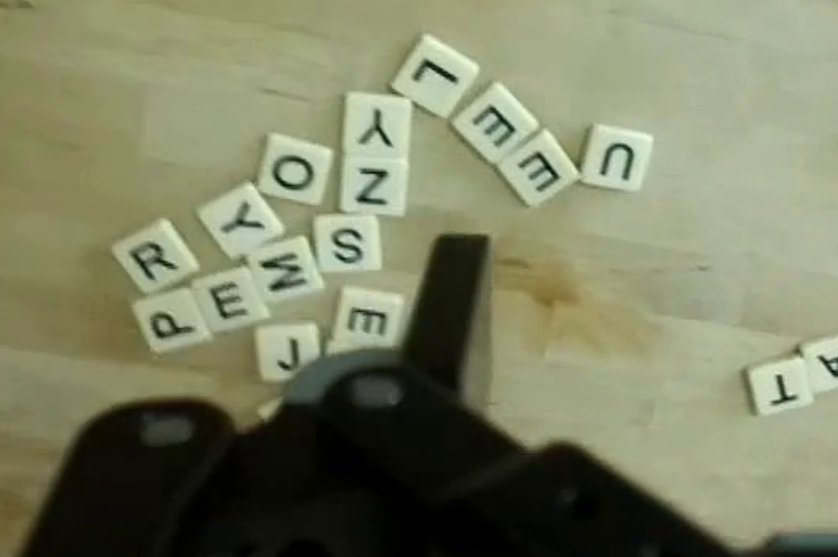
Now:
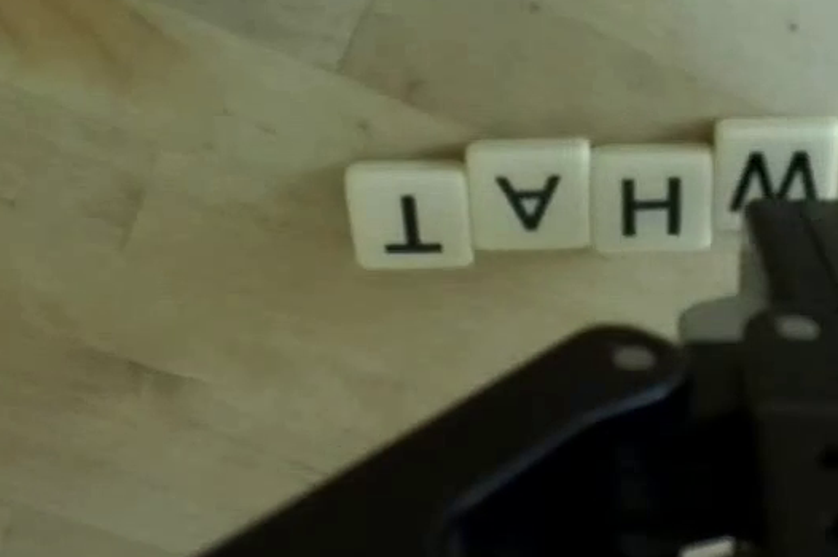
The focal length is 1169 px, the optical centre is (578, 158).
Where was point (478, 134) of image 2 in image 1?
[803, 339]
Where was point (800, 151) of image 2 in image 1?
out of view
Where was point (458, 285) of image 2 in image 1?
[806, 414]
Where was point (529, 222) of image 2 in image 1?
[835, 373]
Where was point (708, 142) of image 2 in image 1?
out of view
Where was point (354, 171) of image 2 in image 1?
[751, 369]
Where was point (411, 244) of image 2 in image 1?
[783, 398]
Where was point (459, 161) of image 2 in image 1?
[798, 353]
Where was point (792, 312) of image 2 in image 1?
on the gripper
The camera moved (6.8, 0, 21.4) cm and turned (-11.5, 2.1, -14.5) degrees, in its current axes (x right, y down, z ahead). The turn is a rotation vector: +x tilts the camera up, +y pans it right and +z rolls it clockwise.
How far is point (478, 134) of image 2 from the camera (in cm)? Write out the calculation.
In image 1: (803, 339)
Lens distortion: small
With the camera's turn undone = (803, 339) rotated by (11.5, -2.1, 14.5) degrees = (734, 149)
Shift in x = 734 - 478 = 256 px
Pixels from centre = 734 - 578 = 156 px
Depth = (focal length * move right - pixels from centre * move ahead) / shift = (1169 * 6.8 - 156 * 21.4) / 256 = (7949.2 - 3338.4) / 256 = 4610.8 / 256 = 18.0 cm
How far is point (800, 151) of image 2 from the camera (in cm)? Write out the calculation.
In image 1: out of view, so can't triangulate
Estimated depth ~ 17.8 cm
